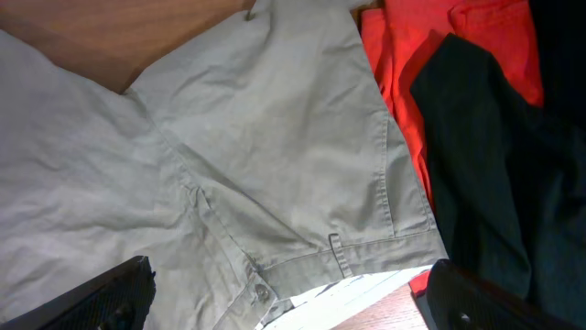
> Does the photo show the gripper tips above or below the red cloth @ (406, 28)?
Below
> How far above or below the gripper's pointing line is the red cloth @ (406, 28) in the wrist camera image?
Up by 71 mm
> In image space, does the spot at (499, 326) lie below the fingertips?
Yes
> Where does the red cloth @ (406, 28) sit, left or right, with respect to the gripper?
Right
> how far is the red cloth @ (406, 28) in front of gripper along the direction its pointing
352 mm
